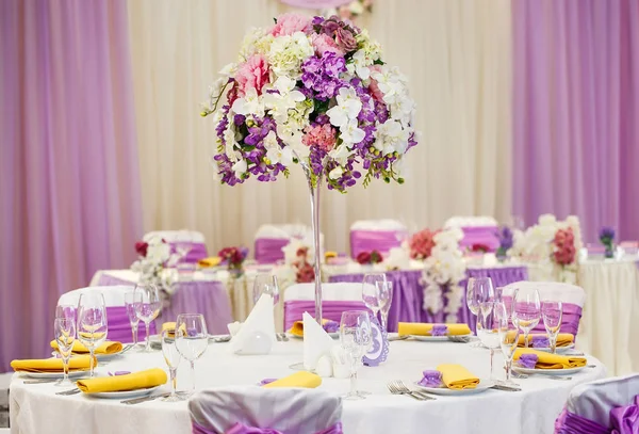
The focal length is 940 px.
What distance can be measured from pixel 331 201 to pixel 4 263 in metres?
2.90

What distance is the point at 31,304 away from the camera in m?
6.69

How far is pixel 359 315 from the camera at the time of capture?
7.75 feet

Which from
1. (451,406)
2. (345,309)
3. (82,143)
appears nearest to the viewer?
(451,406)

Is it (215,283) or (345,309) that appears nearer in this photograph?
(345,309)

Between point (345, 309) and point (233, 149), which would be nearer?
point (233, 149)

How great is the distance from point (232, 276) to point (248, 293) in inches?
5.6

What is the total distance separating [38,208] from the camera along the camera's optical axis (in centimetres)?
671

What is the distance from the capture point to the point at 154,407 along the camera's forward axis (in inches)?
90.4

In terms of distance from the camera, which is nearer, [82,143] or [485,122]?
[82,143]

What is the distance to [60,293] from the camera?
6.73m

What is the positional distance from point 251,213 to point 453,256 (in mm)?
2981

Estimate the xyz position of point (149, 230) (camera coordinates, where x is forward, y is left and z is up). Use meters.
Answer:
(7.64, 1.38, -0.11)

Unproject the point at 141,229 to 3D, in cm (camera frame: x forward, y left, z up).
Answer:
(715, 135, -10)

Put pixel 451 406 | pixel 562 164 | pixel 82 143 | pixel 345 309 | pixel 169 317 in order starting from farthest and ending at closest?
pixel 562 164, pixel 82 143, pixel 169 317, pixel 345 309, pixel 451 406

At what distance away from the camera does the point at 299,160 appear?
2848 mm

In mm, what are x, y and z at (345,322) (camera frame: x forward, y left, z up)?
(2354, -65, -263)

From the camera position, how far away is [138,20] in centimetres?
775

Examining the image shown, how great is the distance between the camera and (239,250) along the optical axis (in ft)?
18.8

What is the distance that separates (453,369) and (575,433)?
507 mm

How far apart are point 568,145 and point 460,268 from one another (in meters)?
3.48

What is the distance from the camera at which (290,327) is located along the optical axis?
12.6 ft

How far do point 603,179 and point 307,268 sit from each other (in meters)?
4.15
